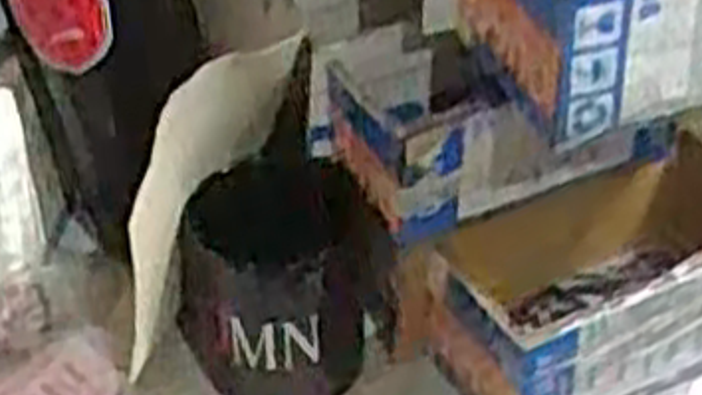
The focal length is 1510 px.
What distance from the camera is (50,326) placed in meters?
0.785

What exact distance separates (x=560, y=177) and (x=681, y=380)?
11.5 centimetres

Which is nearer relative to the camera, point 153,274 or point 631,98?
point 631,98

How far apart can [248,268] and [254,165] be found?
0.167ft

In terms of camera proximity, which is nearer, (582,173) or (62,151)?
(582,173)

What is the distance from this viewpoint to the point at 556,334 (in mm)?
665

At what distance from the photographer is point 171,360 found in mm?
739

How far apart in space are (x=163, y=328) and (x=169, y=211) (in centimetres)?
7.3

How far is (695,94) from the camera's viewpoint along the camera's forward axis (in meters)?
0.629

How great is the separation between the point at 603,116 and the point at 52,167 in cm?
32.5

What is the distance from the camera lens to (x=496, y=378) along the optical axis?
699mm

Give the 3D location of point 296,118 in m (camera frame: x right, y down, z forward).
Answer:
(-0.026, -0.038, 0.727)

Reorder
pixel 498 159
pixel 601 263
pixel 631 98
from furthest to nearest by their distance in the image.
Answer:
pixel 601 263 → pixel 498 159 → pixel 631 98

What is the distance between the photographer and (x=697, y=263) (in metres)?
0.687

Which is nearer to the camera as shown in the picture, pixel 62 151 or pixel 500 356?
pixel 500 356

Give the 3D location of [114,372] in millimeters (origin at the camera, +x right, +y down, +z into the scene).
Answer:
(-117, 86, 746)

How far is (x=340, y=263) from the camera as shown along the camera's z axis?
743 mm

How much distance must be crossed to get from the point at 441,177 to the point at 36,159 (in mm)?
236

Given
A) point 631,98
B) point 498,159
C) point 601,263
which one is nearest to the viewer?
point 631,98

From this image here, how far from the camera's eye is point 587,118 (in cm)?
61.4

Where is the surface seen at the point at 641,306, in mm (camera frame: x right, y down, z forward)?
(128, 48, 683)

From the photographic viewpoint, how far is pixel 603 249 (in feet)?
2.586

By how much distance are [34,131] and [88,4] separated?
9.4 centimetres
